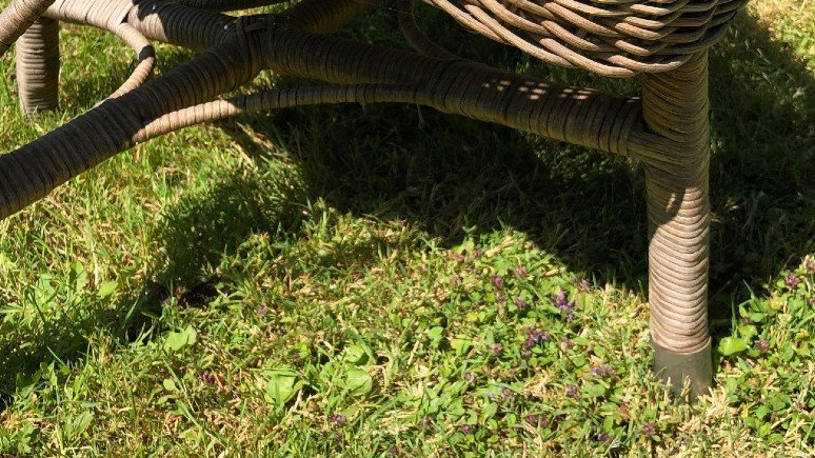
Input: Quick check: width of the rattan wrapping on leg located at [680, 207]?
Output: roughly 36 mm
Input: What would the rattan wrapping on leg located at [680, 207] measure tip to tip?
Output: roughly 170 mm
